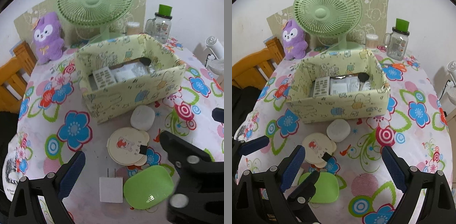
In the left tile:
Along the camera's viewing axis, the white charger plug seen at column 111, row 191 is 0.157 m out.
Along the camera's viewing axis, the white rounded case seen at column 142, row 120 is 0.218 m out.
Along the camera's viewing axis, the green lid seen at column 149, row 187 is 0.174 m out.
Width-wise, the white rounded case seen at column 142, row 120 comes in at 0.046 m.
